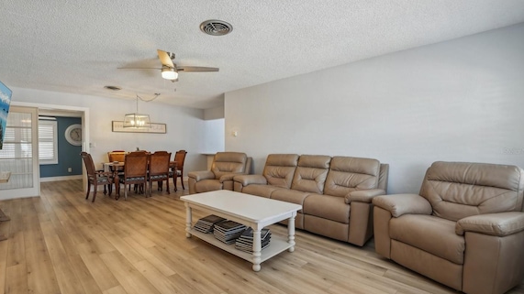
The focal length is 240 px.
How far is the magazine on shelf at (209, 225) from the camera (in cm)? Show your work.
Opposite edges: (193, 227), (224, 219)
Real span ~ 36.6 cm
Span in pixels = sqrt((224 - 193)**2 + (227 - 219)**2) = 32 px
Depth = focal length * real span / span in pixels = 240 * 36.6 / 32 = 274.5 cm
